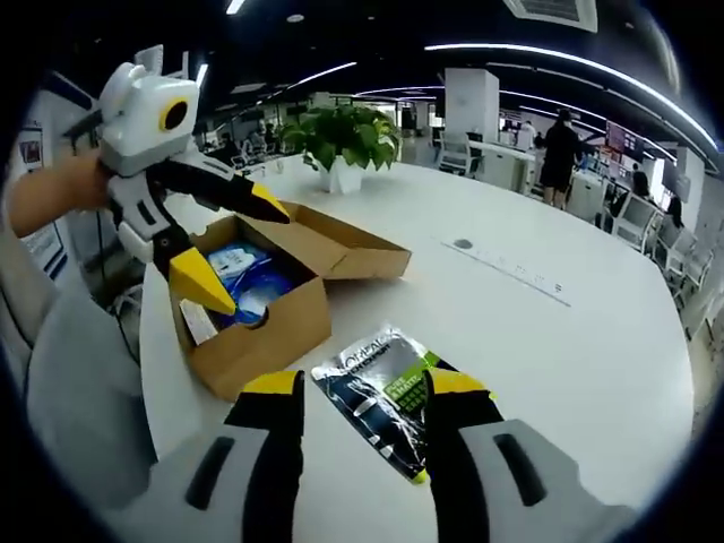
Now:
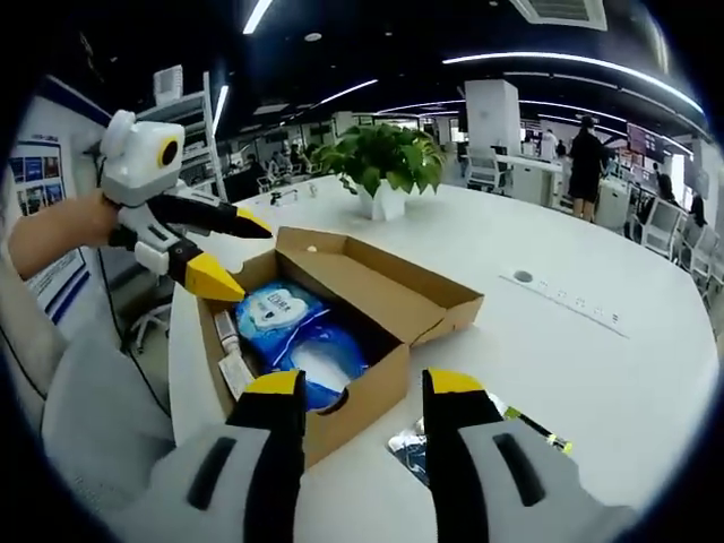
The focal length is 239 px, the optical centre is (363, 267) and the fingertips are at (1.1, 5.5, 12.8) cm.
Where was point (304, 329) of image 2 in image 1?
[250, 275]
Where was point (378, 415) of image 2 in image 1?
[306, 350]
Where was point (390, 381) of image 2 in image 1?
[312, 316]
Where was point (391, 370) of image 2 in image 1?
[311, 304]
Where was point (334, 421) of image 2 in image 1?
[256, 336]
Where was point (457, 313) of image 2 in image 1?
[372, 259]
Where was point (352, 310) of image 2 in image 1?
[289, 258]
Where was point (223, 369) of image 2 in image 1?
[183, 308]
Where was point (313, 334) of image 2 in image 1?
[259, 281]
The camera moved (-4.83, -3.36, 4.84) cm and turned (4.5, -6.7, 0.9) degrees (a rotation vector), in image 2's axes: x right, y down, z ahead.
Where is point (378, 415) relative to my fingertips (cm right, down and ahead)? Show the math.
Match in image 1: (306, 350)
Lens distortion: too large to triangulate
Depth by eye ≈ 20.0 cm
Right of the camera ≈ 1.5 cm
Down from the camera ≈ 14.5 cm
From the fingertips = (right, down, depth) - fingertips = (1.5, 14.5, 20.0) - (1.1, 5.5, 12.8) = (0.4, 9.0, 7.2) cm
Between the fingers? no
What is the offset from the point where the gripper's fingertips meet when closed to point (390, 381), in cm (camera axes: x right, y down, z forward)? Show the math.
Match in image 1: (312, 316)
Lens distortion: too large to triangulate
Depth by eye ≈ 18.5 cm
Right of the camera ≈ 2.4 cm
Down from the camera ≈ 9.7 cm
From the fingertips = (right, down, depth) - fingertips = (2.4, 9.7, 18.5) - (1.1, 5.5, 12.8) = (1.3, 4.2, 5.7) cm
Between the fingers? no
